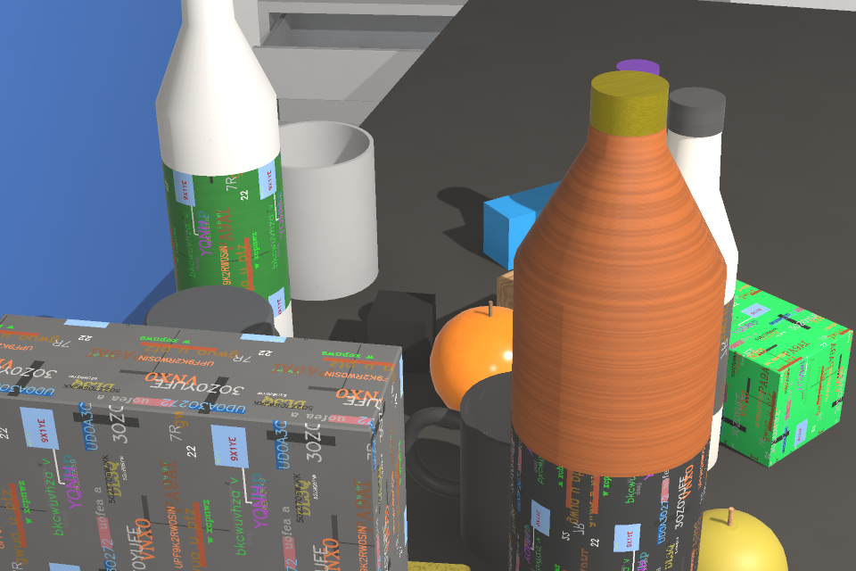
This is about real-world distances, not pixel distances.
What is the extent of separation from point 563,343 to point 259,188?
0.37 m

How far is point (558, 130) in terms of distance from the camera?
1.31 metres

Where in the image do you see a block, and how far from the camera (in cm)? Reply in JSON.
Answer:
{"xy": [405, 326], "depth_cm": 92.2}

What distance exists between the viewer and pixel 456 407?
86.2 centimetres

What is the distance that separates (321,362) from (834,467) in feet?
1.36

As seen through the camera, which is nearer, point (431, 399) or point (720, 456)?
point (720, 456)

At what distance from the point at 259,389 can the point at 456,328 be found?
340 millimetres

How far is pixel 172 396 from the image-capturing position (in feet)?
1.74

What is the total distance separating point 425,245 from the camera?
1.10 metres

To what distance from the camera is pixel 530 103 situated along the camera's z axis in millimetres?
1368

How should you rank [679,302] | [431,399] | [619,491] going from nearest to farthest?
[679,302] < [619,491] < [431,399]

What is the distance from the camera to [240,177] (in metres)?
0.87

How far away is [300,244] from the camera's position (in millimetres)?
1007

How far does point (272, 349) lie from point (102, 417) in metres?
0.07

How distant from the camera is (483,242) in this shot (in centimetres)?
108.7

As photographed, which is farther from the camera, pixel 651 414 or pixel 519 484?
pixel 519 484

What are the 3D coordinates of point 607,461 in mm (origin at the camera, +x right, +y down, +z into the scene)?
(74, 73, 573)

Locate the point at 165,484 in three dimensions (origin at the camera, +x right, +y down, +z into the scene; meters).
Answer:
(-0.102, 0.077, 0.537)
